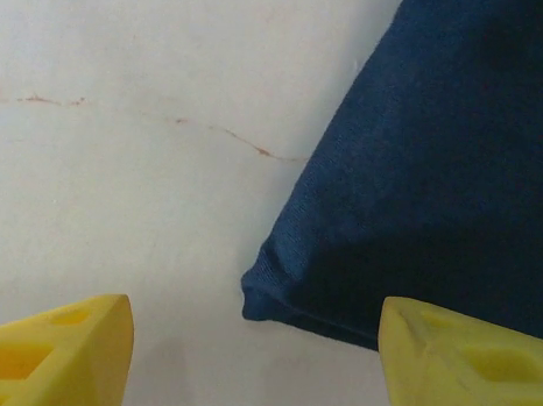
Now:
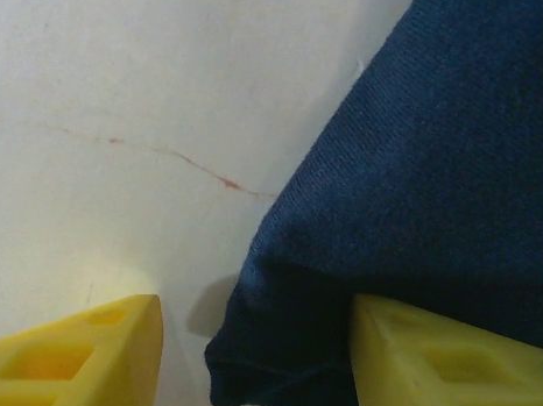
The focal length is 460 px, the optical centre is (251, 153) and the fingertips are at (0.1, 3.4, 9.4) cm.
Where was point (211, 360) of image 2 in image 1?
[245, 284]
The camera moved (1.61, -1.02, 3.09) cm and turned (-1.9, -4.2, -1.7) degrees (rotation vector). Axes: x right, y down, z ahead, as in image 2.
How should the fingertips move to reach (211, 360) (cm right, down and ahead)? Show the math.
Match in image 1: (245, 284)
Lens distortion: small
Corrected for the turn = (245, 284) rotated by (1.9, 4.2, 1.7) degrees = (275, 268)
Shift in y = 268 - 360 = -92 px
Pixels from centre = 268 - 153 = 115 px
Depth = (focal length * move down - pixels from centre * move ahead) / shift = (460 * (-1.02) - 115 * 3.09) / (-92) = (-469.2 - 355.35) / (-92) = -824.55 / (-92) = 9.0 cm
Right of the camera = (x - centre x) * depth / focal length = (211 - 251) * 9.0 / 460 = -0.8 cm
Down from the camera = (y - centre y) * depth / focal length = (360 - 153) * 9.0 / 460 = 4.0 cm
From the fingertips = (right, down, depth) - fingertips = (-0.8, 4.0, 9.0) - (0.1, 3.4, 9.4) = (-0.9, 0.6, -0.4) cm
Between the fingers? yes
